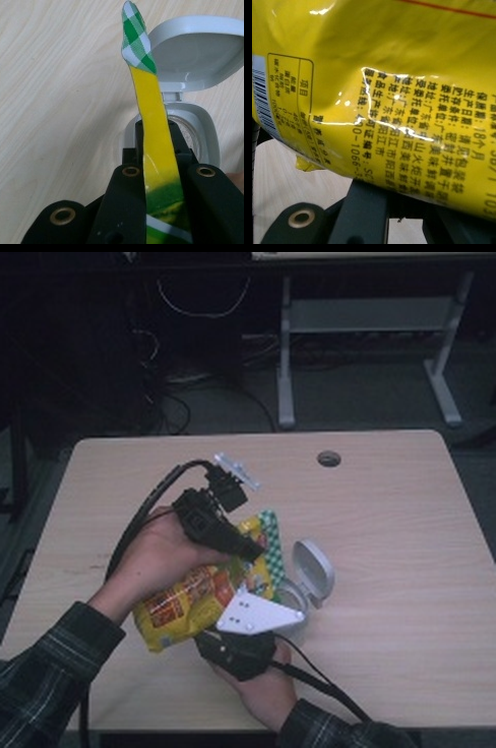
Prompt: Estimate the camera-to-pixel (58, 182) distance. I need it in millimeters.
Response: 255 mm

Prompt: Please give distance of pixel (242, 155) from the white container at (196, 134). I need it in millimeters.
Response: 143 mm

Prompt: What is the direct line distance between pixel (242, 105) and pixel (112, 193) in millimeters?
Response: 316 mm

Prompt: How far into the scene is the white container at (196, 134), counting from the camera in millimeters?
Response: 203 mm

